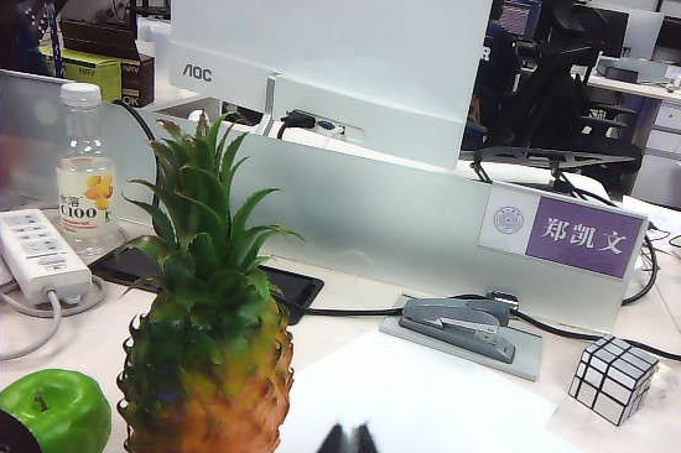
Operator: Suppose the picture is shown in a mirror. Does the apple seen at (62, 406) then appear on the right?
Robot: yes
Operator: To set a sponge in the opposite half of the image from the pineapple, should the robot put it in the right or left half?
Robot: right
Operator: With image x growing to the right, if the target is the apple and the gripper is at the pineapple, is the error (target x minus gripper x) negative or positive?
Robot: negative
